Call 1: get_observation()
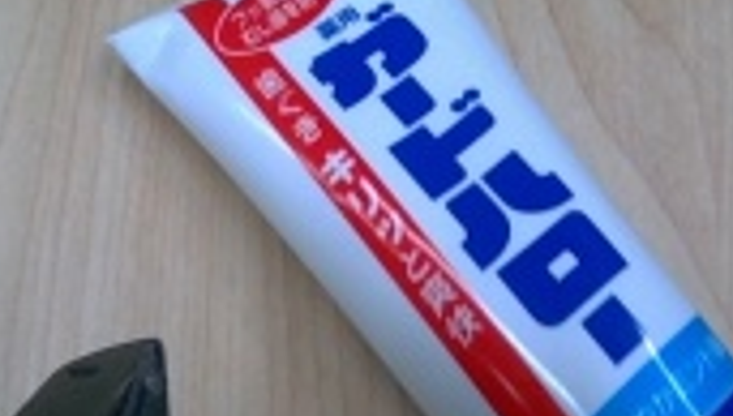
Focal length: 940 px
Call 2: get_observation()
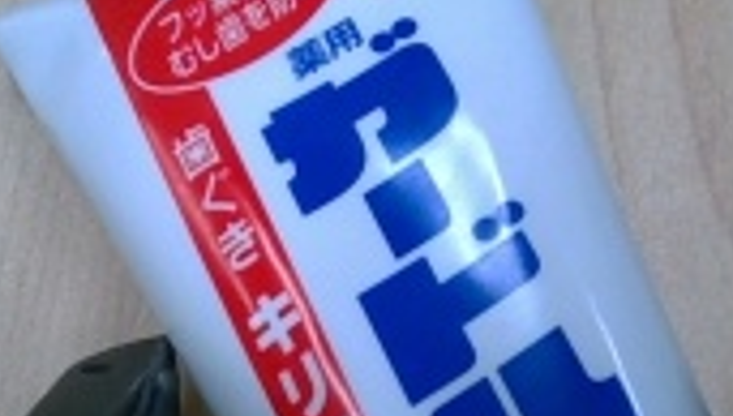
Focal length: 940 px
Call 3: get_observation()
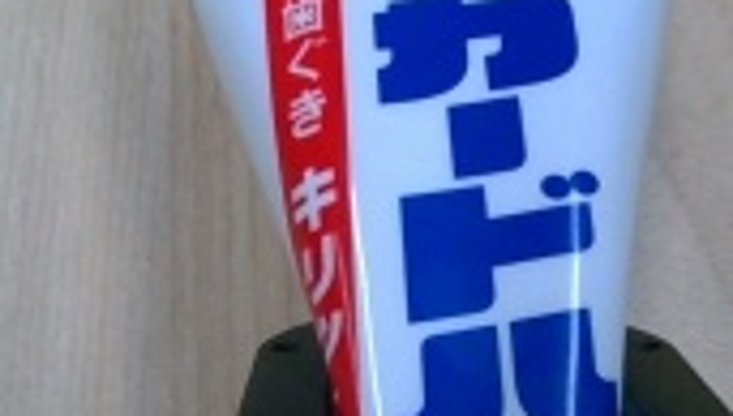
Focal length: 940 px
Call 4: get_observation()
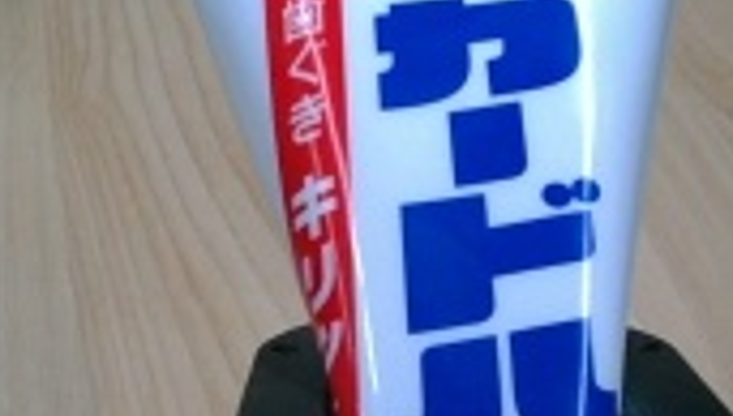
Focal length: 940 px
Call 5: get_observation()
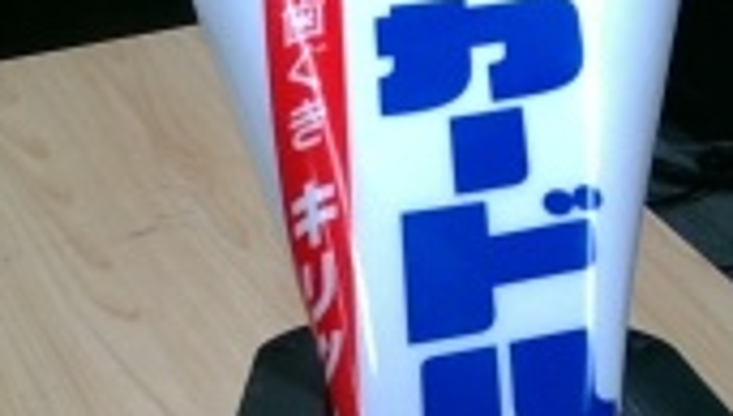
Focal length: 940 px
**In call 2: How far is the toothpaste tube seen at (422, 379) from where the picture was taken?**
0.085 m

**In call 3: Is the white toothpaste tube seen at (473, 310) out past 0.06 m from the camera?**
yes

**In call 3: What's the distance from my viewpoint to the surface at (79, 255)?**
0.129 m

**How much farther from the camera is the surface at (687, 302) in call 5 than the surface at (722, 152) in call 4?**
0.061 m

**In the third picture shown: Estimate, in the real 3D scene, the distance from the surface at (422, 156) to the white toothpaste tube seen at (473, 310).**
0.014 m

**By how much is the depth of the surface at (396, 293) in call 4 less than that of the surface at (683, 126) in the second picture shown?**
0.042 m

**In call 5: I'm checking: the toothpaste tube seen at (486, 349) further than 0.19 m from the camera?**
no

